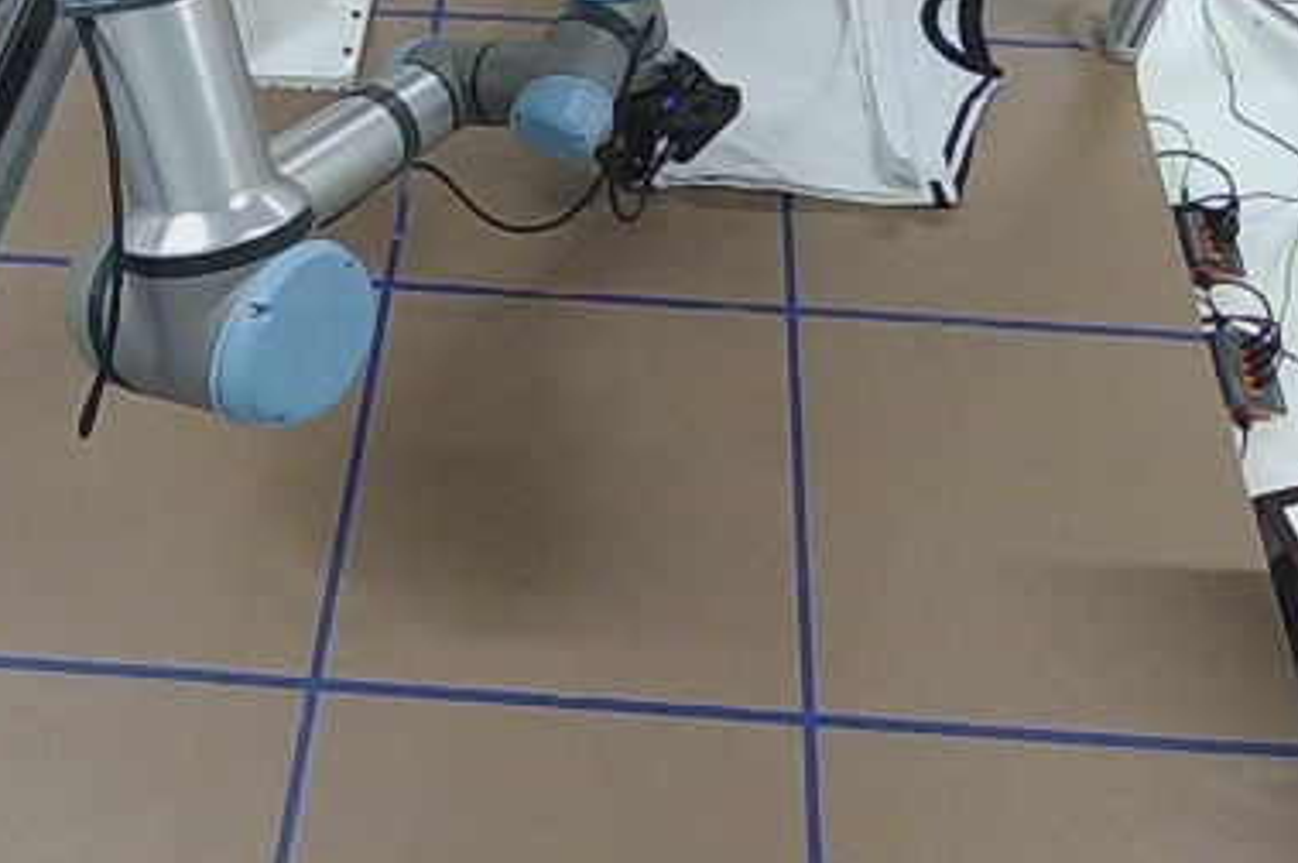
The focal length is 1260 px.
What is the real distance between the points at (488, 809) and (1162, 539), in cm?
62.4
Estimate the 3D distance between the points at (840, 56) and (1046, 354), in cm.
42.6
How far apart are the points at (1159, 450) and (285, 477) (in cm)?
79.3
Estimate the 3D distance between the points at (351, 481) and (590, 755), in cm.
32.1
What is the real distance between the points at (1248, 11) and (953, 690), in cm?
110.9
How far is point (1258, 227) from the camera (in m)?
1.436
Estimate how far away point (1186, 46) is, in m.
1.614
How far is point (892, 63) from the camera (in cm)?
143.1
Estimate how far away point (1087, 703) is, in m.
1.016
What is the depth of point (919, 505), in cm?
112.1
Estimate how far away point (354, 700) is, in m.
1.018
